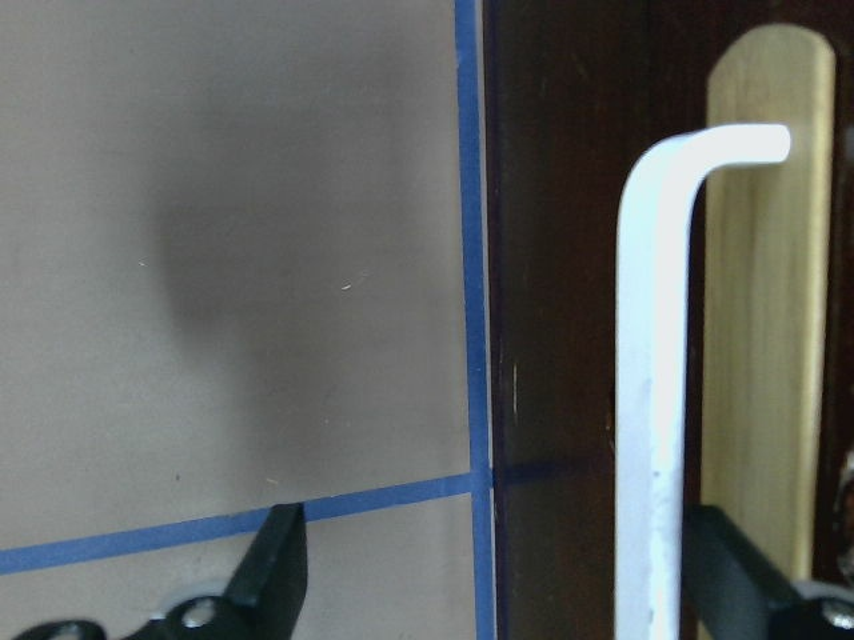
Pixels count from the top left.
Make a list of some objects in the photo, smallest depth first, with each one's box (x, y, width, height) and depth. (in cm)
1. white door handle: [615, 124, 176, 516], 12.0 cm
2. light wooden board: [702, 24, 133, 555], 12.6 cm
3. dark wooden door: [484, 0, 370, 640], 20.7 cm
4. blue tape: [0, 473, 471, 102], 24.1 cm
5. blue tape: [455, 0, 40, 640], 26.9 cm

